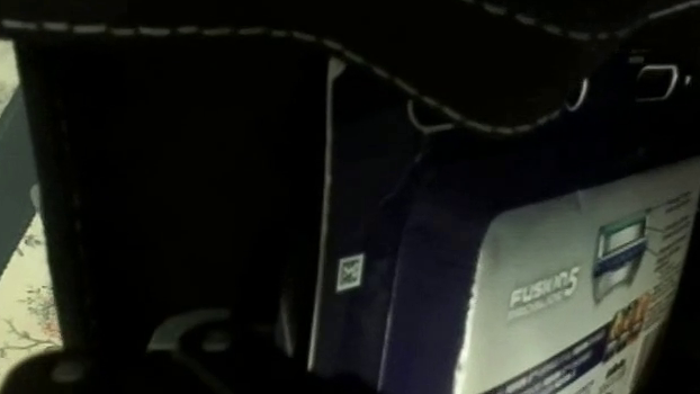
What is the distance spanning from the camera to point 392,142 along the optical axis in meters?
0.163

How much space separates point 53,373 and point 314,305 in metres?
0.062

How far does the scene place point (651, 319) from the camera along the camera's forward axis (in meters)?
0.261

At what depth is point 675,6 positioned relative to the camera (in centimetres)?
19.8

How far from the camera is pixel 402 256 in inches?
6.63

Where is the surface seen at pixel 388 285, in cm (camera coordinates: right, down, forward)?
(0.8, 1.8, 16.9)

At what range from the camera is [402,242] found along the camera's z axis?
16.8 centimetres

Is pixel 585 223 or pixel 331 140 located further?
pixel 585 223

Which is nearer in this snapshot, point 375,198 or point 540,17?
point 540,17

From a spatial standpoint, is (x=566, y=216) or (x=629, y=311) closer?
(x=566, y=216)

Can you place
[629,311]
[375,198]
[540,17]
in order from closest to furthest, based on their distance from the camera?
[540,17] → [375,198] → [629,311]

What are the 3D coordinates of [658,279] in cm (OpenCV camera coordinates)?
(9.6, 2.6, 25.5)

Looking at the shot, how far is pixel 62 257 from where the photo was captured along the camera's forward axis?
15.8 centimetres

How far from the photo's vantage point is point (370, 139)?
16.0 cm

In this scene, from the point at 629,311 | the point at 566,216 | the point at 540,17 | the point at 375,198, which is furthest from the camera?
the point at 629,311

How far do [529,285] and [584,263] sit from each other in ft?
0.087

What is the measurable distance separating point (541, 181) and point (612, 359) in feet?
0.262

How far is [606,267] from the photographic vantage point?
0.704 ft

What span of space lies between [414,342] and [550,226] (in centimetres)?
4.2

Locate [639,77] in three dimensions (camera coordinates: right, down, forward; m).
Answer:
(0.083, -0.034, 0.234)

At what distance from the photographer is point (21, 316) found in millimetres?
555

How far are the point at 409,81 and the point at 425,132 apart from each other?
2.4 cm

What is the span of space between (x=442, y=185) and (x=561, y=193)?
0.038 meters
